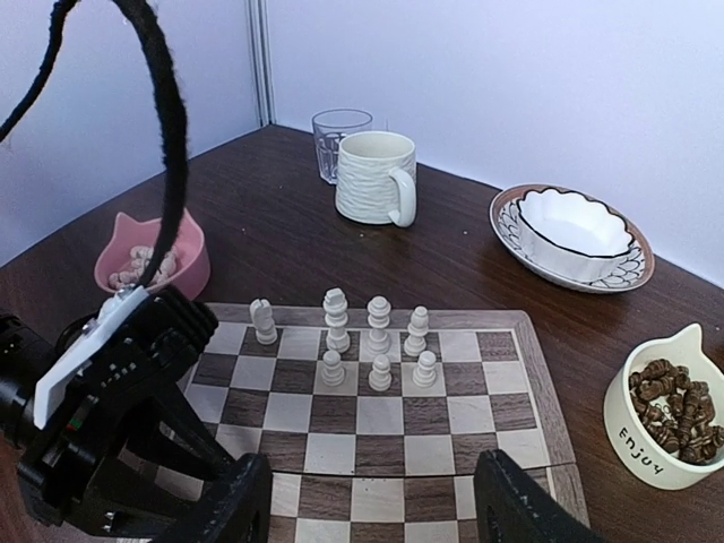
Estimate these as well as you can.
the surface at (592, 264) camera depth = 33.2 centimeters
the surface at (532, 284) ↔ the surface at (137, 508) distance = 38.2 centimeters
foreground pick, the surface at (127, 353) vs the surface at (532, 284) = The surface at (127, 353)
